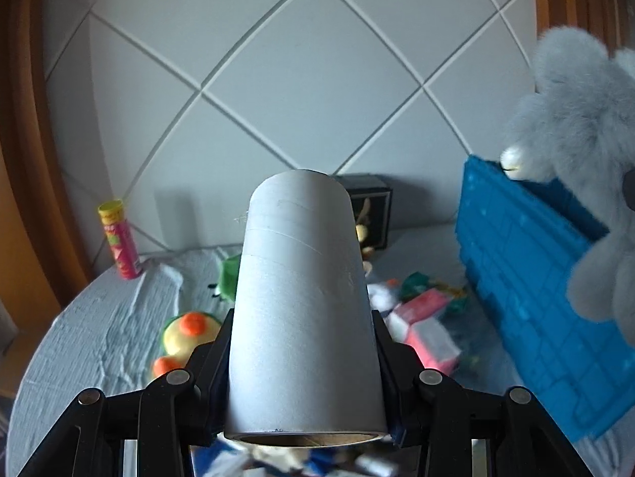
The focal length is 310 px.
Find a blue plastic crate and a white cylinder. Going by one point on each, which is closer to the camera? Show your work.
Blue plastic crate: at (523, 235), depth ≈ 40.4 cm
White cylinder: at (304, 359), depth ≈ 7.9 cm
Compare the depths: 7.9 < 40.4
Answer: white cylinder
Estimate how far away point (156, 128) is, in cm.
69.5
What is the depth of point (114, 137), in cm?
67.6
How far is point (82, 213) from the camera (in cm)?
74.5
